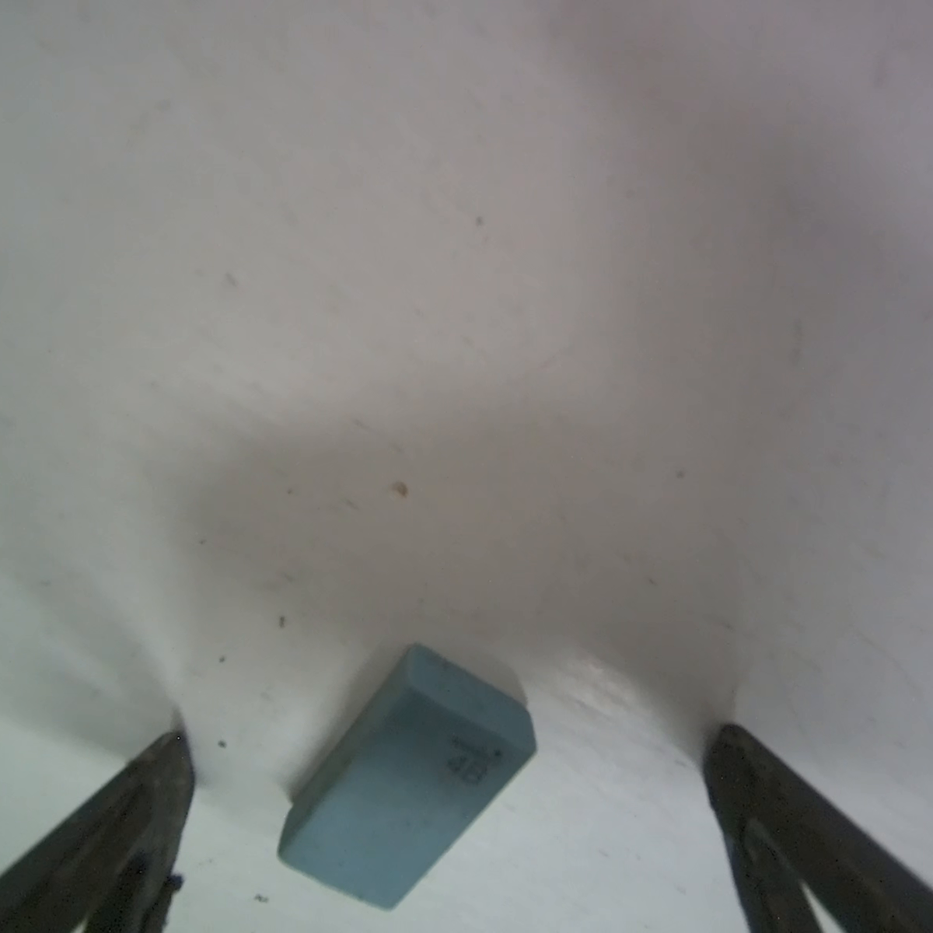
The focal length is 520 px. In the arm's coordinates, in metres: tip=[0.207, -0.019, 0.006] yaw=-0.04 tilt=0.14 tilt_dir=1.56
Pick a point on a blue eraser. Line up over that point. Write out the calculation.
Blue eraser: at (411, 774)
Going straight down, the gripper lands at: (456, 755)
Offset right in the image ≈ -0.007 m
Offset up in the image ≈ 0.007 m (measured parallel to the ground, though from here the point appears below the landing spot)
Image right, in the arm's axes = (cos(yaw), sin(yaw)) = (cos(-0.04), sin(-0.04)) = (0.999, -0.040)
Image up, in the arm's axes = (-sin(yaw), cos(yaw)) = (0.040, 0.999)
Move = offset right × image right + offset up × image up = -0.007 × (0.999, -0.040) + 0.007 × (0.040, 0.999) = (-0.007, 0.007) m
New position = tip + move = (0.207, -0.019) + (-0.007, 0.007) = (0.200, -0.012) m
Length of the move = √((-0.007)² + 0.007²) = 0.010 m
Lined up before the move (within 0.02 m)? 0.010 < 0.02, so yes
